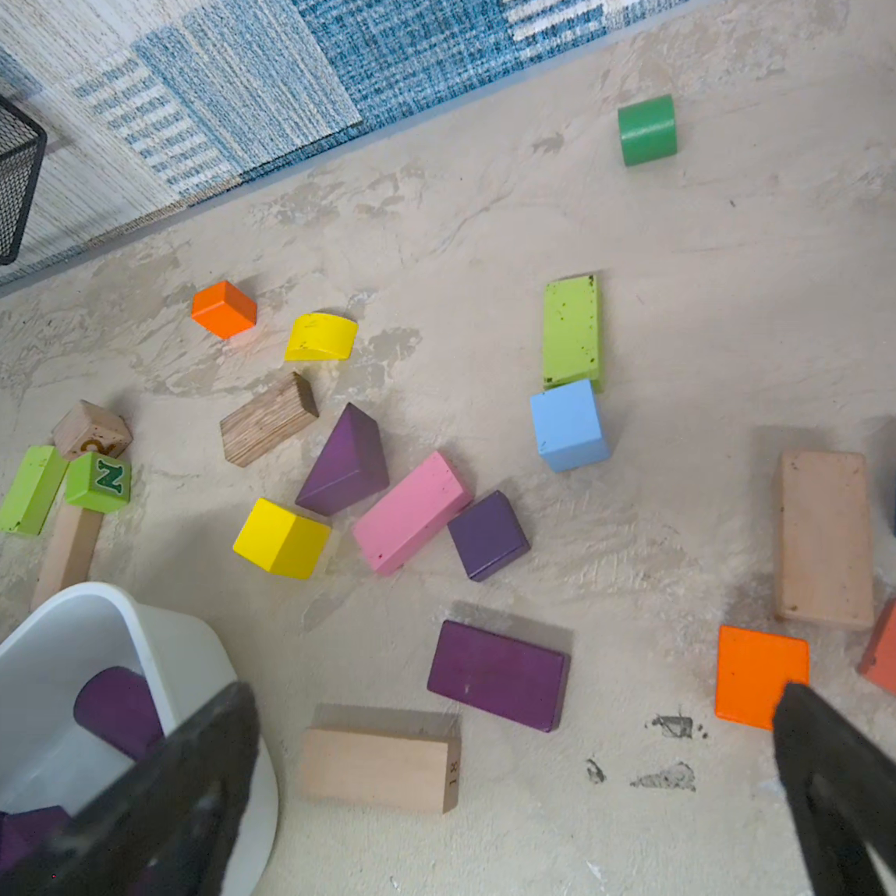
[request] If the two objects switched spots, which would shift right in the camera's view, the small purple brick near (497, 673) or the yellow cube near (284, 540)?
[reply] the yellow cube
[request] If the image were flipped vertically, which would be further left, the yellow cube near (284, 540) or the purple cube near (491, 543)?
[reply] the yellow cube
